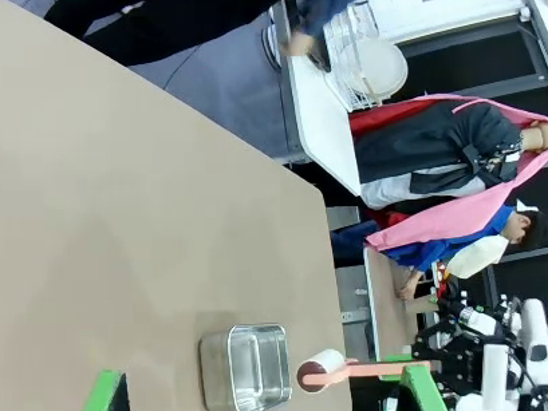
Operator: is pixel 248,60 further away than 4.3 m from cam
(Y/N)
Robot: N
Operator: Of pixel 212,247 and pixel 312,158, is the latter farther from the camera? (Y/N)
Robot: Y
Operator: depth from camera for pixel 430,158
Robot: The camera depth at pixel 430,158 is 1.95 m.
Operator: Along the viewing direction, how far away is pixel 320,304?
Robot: The estimated depth of pixel 320,304 from the camera is 1.10 m.
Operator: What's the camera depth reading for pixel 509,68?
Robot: Pixel 509,68 has a depth from the camera of 4.61 m.
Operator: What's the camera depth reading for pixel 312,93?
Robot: Pixel 312,93 lies at roughly 1.47 m from the camera.
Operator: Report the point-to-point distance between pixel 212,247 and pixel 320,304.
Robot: Between pixel 212,247 and pixel 320,304, the distance is 0.45 m.
